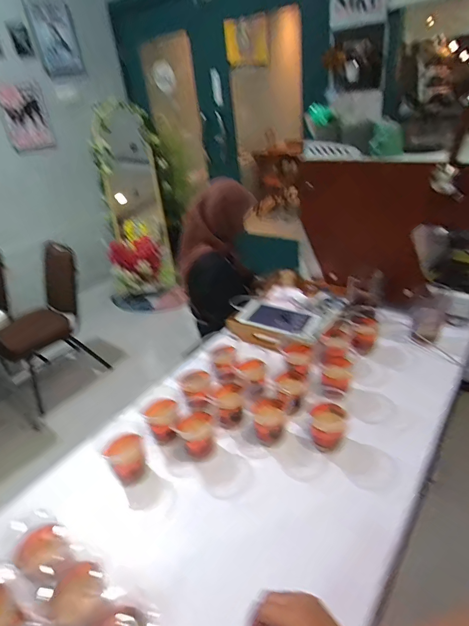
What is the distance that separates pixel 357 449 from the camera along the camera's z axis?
720 millimetres

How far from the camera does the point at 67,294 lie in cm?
213.6

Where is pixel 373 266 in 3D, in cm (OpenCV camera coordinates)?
(55.1, -18.4, 148.3)

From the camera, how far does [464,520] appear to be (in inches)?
58.85

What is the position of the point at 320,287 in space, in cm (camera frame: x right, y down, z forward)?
(27.5, -8.2, 119.2)

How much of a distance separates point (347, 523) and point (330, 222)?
3.452 feet

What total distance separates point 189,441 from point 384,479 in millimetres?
364

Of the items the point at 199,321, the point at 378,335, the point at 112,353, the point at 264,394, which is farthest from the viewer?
the point at 112,353

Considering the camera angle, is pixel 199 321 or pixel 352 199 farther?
pixel 199 321

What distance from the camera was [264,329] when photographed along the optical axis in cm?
100.6

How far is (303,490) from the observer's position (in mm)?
699

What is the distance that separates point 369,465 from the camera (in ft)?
2.302

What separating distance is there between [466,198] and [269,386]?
587 millimetres

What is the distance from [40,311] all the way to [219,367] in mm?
1881

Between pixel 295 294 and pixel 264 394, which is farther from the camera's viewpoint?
pixel 295 294

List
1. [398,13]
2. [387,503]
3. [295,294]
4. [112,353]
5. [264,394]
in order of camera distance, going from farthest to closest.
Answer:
1. [112,353]
2. [398,13]
3. [295,294]
4. [264,394]
5. [387,503]

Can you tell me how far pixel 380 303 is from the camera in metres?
1.020

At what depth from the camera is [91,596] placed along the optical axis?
487mm

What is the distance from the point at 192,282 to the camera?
1536 millimetres

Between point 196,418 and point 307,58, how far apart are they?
8.218 ft

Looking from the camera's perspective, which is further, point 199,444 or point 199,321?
point 199,321

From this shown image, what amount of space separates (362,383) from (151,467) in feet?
1.600

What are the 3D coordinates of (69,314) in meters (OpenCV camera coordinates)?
(-0.948, 0.007, 2.155)
